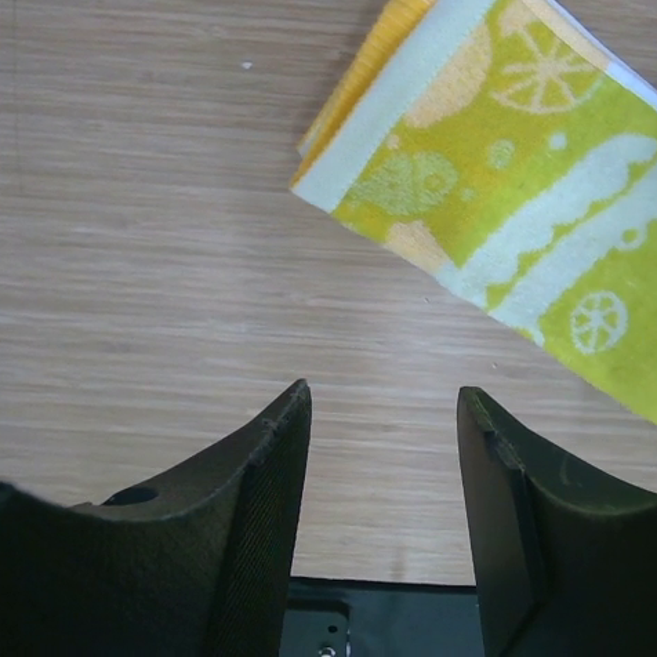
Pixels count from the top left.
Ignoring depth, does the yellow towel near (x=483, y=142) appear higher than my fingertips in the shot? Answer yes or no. Yes.
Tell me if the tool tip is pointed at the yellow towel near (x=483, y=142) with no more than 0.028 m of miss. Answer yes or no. no
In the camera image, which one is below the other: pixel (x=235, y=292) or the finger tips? The finger tips.
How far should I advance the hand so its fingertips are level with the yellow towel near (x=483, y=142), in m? 0.139 m forward.
